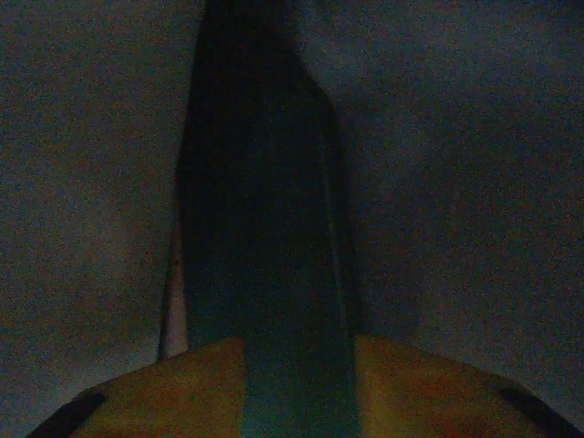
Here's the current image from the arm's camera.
lens-to-point <131, 381> distance ... 69 millimetres
point <443, 362> depth ... 74 millimetres
point <189, 397> camera distance ... 63 millimetres
